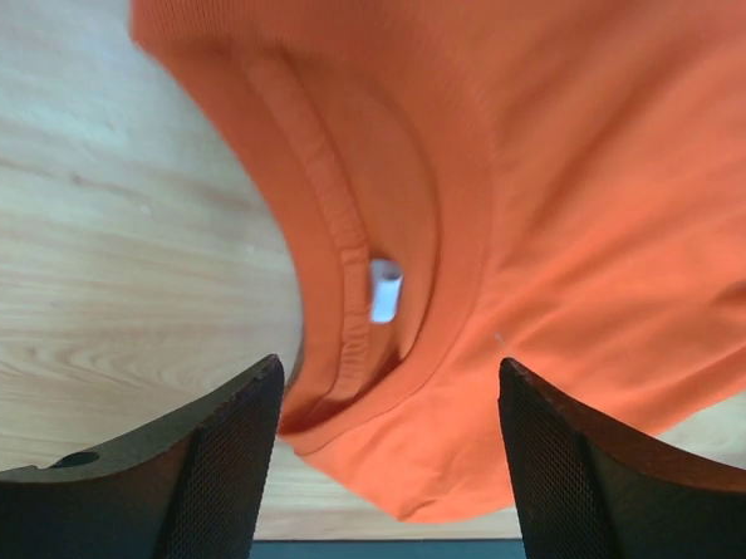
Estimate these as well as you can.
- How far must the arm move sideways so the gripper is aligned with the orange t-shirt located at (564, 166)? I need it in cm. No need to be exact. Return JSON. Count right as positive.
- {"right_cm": 6}
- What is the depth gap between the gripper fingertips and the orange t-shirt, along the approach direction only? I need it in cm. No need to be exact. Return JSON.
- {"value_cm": 7}
